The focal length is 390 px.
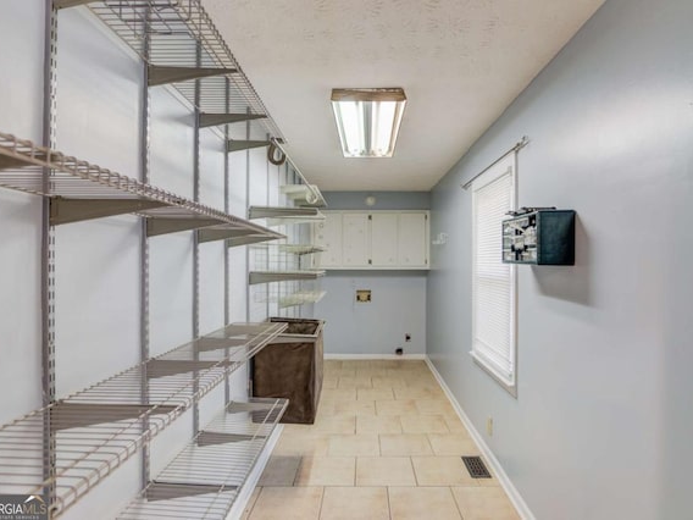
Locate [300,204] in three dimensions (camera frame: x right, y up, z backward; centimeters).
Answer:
(-51, 63, -442)

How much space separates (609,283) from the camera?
144cm

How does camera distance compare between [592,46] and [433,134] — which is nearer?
[592,46]

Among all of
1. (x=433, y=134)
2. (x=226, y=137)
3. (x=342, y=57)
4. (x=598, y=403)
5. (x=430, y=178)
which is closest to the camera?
(x=598, y=403)

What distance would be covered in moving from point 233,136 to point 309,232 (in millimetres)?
3003

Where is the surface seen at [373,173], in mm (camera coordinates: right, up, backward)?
(330, 1011, -4568)

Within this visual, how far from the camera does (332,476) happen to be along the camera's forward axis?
104 inches

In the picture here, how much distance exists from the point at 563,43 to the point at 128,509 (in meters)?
2.56

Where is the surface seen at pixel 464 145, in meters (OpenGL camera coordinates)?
(1.04, 1.00, -3.39)

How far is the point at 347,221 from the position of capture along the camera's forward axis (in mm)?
5645

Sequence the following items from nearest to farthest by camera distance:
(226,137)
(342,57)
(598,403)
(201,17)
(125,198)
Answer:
(125,198)
(201,17)
(598,403)
(342,57)
(226,137)

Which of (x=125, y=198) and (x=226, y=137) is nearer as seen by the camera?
(x=125, y=198)

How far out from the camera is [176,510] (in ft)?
5.27

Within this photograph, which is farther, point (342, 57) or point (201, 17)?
point (342, 57)

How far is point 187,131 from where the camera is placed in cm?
180

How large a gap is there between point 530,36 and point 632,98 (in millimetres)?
594

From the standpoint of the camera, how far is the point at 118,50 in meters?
1.29

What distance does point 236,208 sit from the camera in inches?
98.1

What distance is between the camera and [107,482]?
48.6 inches

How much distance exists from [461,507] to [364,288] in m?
3.68

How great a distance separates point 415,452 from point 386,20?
282 centimetres

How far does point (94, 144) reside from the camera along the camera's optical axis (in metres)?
1.18

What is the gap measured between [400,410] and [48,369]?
129 inches
